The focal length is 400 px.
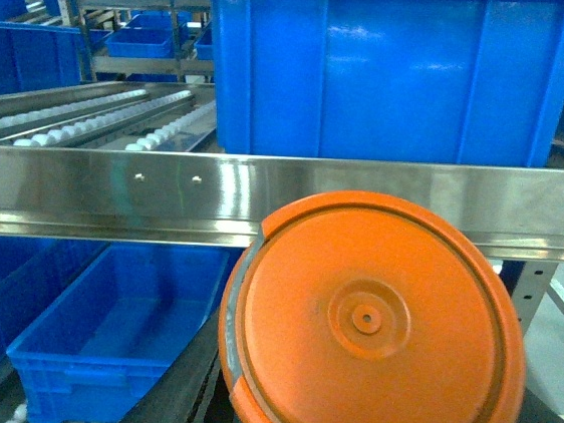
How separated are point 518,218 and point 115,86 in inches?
46.96

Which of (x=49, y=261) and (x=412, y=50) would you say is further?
(x=49, y=261)

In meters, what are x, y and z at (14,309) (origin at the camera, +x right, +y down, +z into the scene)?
(-0.608, 0.223, 0.909)

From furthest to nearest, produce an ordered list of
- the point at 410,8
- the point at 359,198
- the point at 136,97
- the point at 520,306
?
the point at 136,97 > the point at 520,306 > the point at 410,8 > the point at 359,198

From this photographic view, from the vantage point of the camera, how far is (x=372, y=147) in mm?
387

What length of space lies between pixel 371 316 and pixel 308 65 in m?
0.33

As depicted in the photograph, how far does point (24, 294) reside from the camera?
942 millimetres

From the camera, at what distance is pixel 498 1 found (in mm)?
332

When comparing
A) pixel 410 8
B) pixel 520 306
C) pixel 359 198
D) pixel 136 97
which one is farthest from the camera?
pixel 136 97

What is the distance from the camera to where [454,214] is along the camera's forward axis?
393 mm

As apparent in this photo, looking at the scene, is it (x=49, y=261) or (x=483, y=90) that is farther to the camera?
(x=49, y=261)

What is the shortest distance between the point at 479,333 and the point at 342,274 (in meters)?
0.02

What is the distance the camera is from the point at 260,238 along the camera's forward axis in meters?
0.07

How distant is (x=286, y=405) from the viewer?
0.06 metres

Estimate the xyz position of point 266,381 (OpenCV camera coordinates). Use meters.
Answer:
(-0.002, 0.027, 0.063)

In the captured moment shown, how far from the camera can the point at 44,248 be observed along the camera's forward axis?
1095mm

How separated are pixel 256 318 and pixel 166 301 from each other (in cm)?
108.6

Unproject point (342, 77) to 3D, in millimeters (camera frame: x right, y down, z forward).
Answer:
(54, -120, 361)

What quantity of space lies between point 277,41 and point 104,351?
0.83m

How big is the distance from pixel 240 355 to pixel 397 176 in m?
0.34

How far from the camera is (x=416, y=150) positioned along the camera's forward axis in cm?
38.7

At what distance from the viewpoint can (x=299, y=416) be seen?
0.199ft
